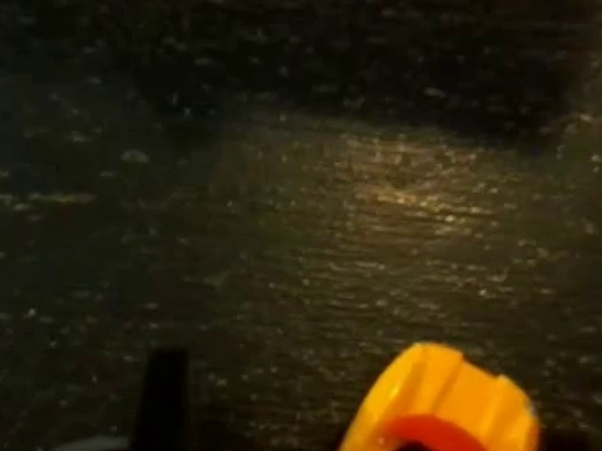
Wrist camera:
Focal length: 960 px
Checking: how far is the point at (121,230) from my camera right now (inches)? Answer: 7.3
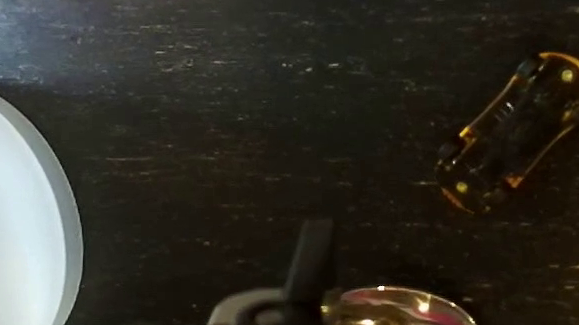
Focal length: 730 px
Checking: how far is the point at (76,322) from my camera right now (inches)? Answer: 15.5
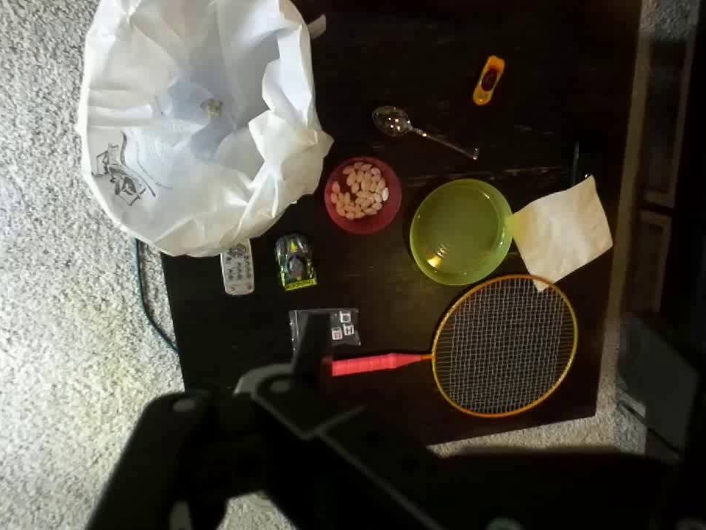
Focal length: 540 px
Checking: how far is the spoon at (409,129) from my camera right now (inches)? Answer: 33.5
